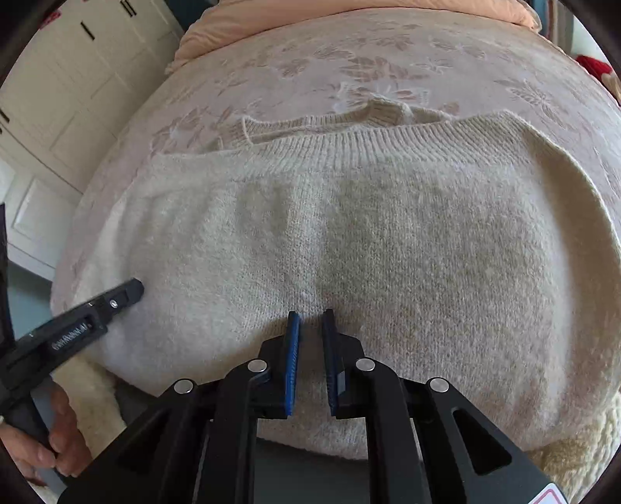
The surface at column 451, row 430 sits 0.046 m from the camera.
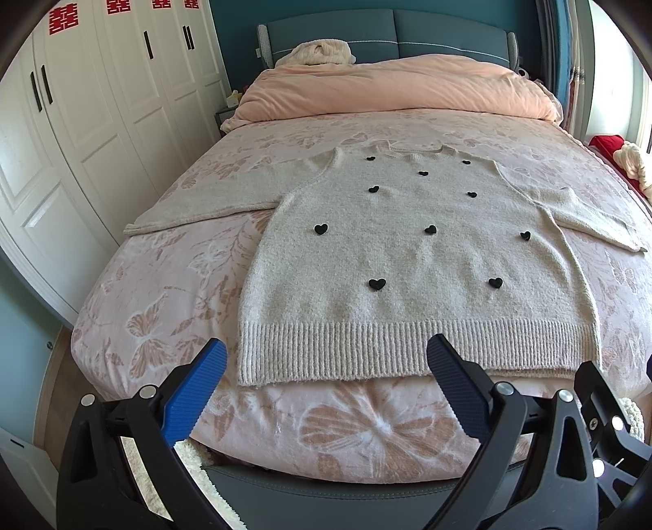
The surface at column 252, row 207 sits 0.441 m from the camera.
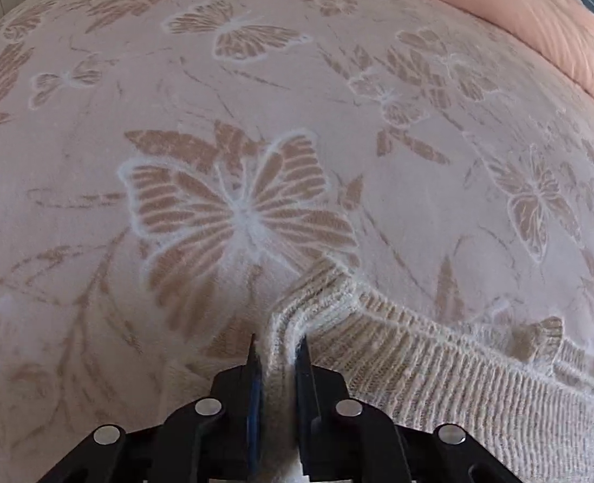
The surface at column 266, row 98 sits 0.214 m from the camera.
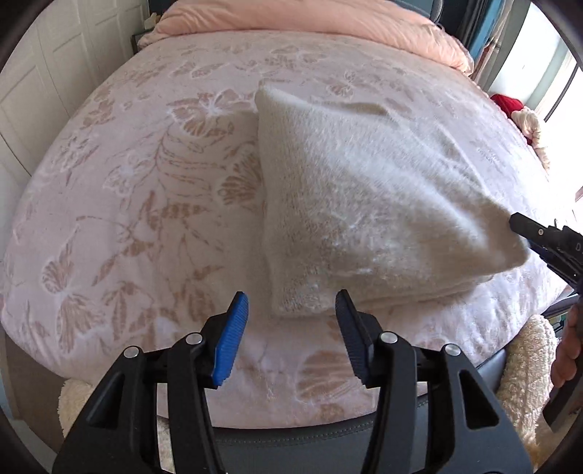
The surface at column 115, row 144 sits 0.230 m from the camera.
